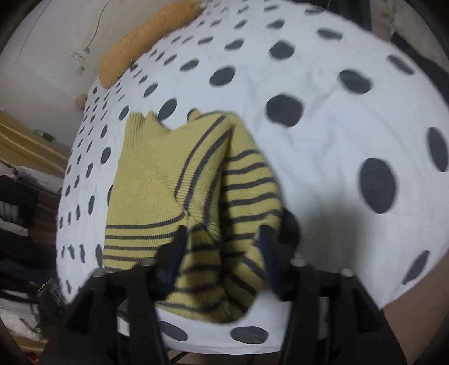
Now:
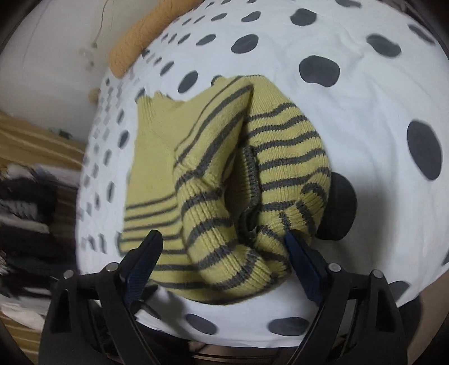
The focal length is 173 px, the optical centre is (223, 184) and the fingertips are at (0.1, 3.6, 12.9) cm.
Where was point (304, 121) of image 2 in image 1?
[261, 168]
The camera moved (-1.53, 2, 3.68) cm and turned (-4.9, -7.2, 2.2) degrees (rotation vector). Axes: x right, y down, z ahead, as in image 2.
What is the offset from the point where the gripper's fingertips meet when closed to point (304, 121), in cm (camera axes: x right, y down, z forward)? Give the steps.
Same point in image 1: (261, 168)
Lens distortion: too large to triangulate
Estimated depth ≈ 15.7 cm
Right of the camera ≈ 8.4 cm
Down from the camera ≈ -6.5 cm
From the fingertips = (right, down, depth) − fingertips = (8.4, -6.5, 15.7) − (0.1, 3.6, 12.9) = (8.3, -10.1, 2.8) cm
Between the fingers? no
